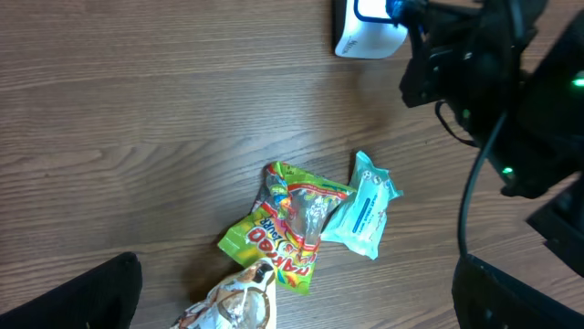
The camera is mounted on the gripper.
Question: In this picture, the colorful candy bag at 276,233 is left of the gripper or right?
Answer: Left

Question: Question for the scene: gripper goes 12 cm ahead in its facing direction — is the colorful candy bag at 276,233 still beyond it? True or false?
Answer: True

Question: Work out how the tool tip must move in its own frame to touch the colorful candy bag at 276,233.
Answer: Left by 2.1 cm, down by 16.5 cm and forward by 22.3 cm

